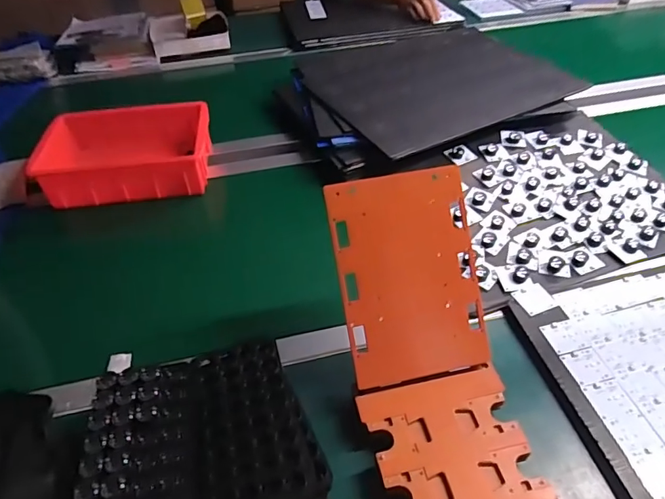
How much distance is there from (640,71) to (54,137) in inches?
63.42

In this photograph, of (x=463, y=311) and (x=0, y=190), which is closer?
(x=463, y=311)

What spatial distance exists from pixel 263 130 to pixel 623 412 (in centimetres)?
114.4

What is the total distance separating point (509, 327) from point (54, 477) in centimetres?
55.6

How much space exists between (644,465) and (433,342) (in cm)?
24.4

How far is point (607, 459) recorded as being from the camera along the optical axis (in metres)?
0.513

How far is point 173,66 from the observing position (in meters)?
1.271

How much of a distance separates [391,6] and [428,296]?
1068mm

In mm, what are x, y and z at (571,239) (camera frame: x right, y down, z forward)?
(368, -15, 744)

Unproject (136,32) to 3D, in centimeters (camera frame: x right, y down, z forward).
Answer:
(-50.0, -55.4, 123.6)

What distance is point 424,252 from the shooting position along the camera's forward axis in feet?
1.819

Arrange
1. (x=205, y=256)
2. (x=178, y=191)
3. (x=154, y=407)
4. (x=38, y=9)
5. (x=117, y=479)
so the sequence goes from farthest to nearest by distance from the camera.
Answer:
(x=38, y=9)
(x=205, y=256)
(x=178, y=191)
(x=154, y=407)
(x=117, y=479)

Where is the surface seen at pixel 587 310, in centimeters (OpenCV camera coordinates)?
(33.8, 8.1, 63.8)

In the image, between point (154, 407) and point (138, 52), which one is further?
point (138, 52)

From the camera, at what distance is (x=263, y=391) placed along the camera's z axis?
55.7cm

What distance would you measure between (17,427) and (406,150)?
657mm

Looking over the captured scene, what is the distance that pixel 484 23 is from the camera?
1.353m

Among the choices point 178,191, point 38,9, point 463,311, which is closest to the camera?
point 463,311

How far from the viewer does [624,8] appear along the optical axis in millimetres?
1358

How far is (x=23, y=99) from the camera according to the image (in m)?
1.137

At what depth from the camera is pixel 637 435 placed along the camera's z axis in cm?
52.0

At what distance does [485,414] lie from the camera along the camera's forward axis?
20.96 inches

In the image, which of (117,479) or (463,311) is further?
(463,311)
